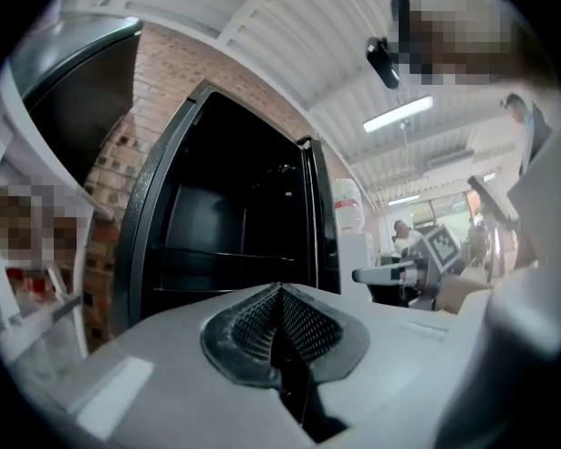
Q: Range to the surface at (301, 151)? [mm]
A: 413
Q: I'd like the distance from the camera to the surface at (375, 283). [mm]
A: 193
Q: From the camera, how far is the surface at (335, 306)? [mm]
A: 73
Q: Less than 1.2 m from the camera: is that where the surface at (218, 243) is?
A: Yes.
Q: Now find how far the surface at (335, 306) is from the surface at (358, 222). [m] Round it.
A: 1.03
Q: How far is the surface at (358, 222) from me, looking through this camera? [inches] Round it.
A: 37
